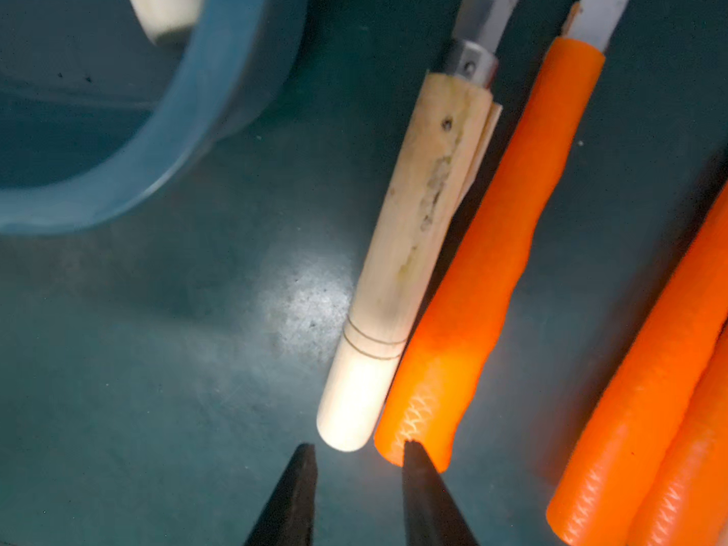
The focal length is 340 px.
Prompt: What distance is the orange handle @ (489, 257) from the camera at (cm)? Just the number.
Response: 11.4

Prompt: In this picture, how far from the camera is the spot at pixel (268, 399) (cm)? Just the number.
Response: 15.6

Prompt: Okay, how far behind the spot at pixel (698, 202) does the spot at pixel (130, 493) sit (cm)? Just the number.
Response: 6.6

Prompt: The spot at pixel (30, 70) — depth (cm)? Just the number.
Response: 11.6

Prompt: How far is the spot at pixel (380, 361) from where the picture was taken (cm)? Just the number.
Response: 12.1

